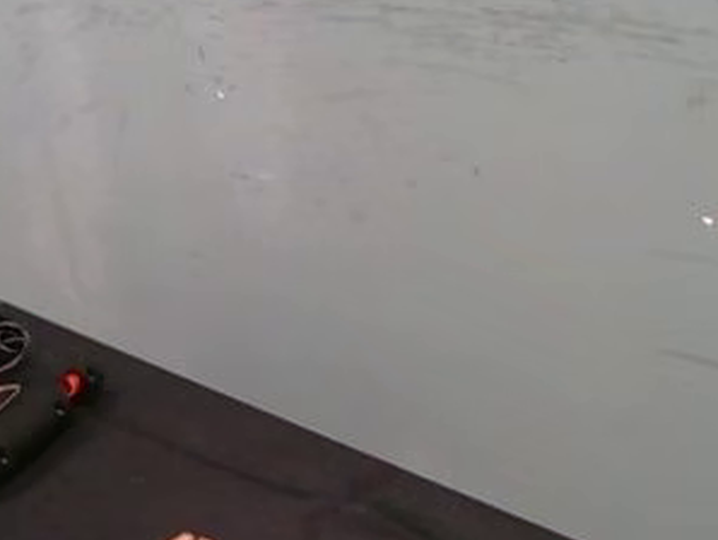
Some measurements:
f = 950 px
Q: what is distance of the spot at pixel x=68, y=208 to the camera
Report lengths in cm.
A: 101 cm.
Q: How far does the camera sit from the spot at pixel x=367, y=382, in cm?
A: 81 cm.
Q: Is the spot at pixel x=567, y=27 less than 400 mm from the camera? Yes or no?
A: No.
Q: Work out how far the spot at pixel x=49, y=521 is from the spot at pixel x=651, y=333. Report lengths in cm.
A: 41 cm.
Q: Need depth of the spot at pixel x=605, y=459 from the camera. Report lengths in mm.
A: 690 mm.
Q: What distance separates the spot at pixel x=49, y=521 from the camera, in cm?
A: 38 cm.
